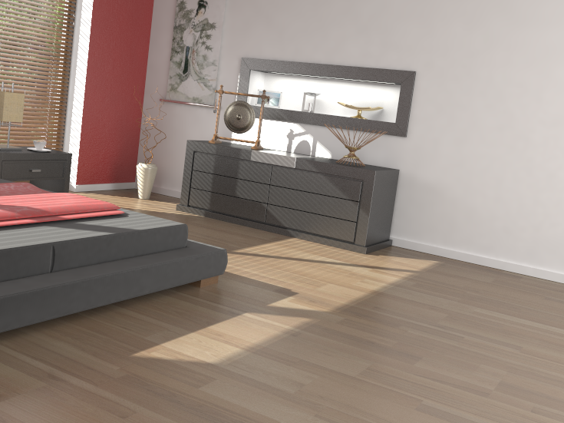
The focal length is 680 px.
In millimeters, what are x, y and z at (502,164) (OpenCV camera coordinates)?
(1594, -342, 5023)

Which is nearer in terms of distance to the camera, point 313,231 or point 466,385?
point 466,385

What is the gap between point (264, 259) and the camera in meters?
4.35

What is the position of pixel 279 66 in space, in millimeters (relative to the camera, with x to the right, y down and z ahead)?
(-20, -1251, 5824)

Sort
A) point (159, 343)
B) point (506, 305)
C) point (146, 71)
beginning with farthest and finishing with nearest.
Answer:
1. point (146, 71)
2. point (506, 305)
3. point (159, 343)

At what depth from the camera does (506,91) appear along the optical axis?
4971 mm

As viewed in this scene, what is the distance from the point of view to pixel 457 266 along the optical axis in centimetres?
499

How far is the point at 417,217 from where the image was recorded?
5.36 m

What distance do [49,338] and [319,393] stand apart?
3.38ft

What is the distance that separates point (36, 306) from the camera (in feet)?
8.27

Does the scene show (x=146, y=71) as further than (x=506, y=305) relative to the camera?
Yes

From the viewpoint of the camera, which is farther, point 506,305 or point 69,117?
point 69,117

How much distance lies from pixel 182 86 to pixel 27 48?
1.45 meters

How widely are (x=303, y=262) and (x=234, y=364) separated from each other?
1895 mm

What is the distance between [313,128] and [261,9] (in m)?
1.17

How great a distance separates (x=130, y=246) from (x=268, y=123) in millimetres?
2987

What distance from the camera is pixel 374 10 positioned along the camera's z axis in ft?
17.7

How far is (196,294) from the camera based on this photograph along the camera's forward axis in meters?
3.39

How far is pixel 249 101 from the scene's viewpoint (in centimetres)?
606

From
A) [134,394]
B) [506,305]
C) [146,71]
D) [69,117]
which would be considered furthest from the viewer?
[146,71]

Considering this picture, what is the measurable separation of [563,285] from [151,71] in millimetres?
4092

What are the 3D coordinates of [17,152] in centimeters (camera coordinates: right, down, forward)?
(-191, -42, 479)

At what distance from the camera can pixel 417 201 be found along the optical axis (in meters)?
5.35
